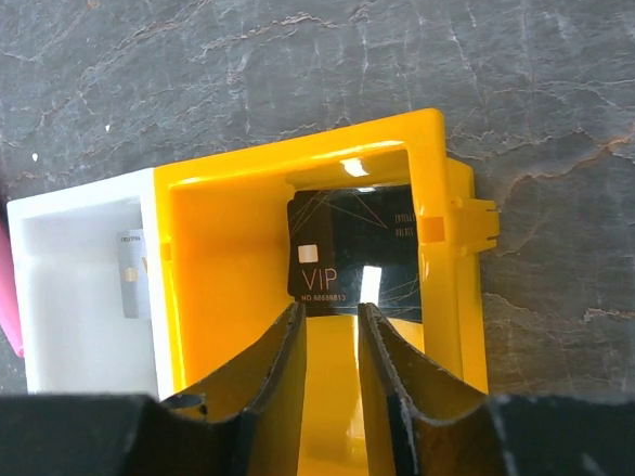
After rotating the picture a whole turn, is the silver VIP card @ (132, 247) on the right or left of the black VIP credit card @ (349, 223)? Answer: Left.
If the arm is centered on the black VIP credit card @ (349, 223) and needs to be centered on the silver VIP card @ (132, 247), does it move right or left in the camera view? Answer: Left.
